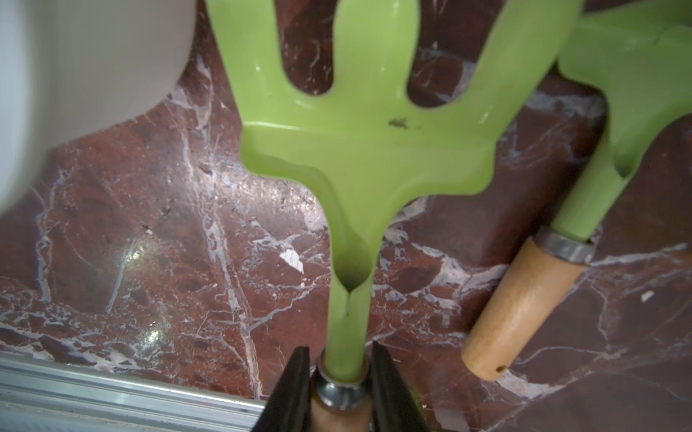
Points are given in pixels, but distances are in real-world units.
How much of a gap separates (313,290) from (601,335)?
7.23 inches

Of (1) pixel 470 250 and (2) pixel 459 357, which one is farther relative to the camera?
(2) pixel 459 357

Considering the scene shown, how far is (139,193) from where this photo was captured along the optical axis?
0.393 feet

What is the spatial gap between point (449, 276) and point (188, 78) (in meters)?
0.15

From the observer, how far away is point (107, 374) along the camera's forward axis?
0.653 feet

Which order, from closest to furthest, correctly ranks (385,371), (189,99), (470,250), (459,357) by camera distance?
(385,371) → (189,99) → (470,250) → (459,357)

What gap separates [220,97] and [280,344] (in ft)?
0.48

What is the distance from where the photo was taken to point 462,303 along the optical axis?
0.14m

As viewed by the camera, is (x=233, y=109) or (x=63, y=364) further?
(x=63, y=364)

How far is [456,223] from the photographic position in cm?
12.0

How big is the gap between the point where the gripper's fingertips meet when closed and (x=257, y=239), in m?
0.07

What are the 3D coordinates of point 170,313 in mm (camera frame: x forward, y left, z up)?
(160, 111, -59)

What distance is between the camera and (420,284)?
0.458 ft

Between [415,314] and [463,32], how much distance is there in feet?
0.44

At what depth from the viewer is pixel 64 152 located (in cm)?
11.1

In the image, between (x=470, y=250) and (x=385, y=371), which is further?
(x=470, y=250)

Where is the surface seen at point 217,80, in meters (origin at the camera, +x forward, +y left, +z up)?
(0.095, 0.047, 0.050)

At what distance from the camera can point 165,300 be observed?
15.5 centimetres

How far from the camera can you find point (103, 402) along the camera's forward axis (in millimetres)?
219

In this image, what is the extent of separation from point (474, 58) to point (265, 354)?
0.655ft

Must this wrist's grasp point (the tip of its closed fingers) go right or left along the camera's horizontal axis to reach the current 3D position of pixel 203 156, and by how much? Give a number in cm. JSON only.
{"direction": "left", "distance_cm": 6.2}

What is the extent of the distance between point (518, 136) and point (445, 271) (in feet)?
0.23

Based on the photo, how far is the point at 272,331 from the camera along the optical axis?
16.4 cm

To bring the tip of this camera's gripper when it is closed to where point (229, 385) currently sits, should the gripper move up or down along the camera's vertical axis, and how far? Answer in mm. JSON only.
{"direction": "down", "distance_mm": 77}

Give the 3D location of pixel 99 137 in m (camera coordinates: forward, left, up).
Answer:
(0.108, 0.106, 0.033)

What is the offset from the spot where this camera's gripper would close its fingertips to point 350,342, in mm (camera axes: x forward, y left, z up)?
(-20, -3, 14)

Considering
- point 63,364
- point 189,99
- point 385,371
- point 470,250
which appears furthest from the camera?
point 63,364
